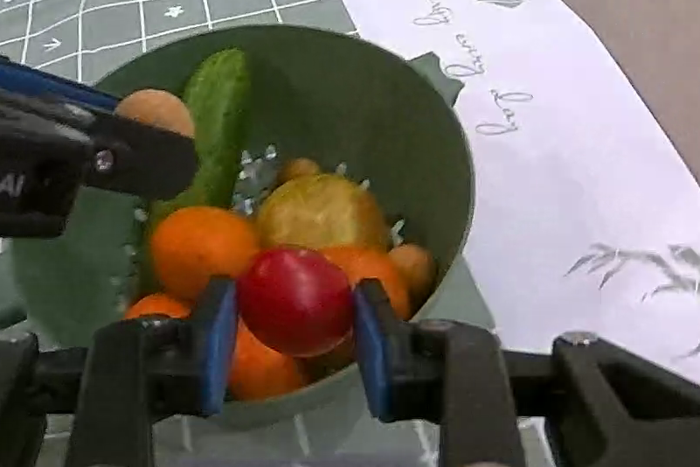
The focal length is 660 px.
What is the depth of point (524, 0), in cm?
45.0
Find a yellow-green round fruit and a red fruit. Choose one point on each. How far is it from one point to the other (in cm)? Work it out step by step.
Yellow-green round fruit: pixel (323, 210), depth: about 27.0 cm
Red fruit: pixel (294, 296), depth: about 13.4 cm
Offset in the image plane: about 1.2 cm
Depth offset = 27.0 - 13.4 = 13.6 cm
Straight-line distance = sqrt(offset in the image plane^2 + depth offset^2) = sqrt(1.2^2 + 13.6^2) = 13.7 cm
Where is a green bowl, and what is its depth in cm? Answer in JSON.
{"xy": [333, 99], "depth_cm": 33.1}
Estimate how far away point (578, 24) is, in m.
0.424
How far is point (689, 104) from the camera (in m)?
0.364
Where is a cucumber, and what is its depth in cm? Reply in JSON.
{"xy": [217, 91], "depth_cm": 30.7}
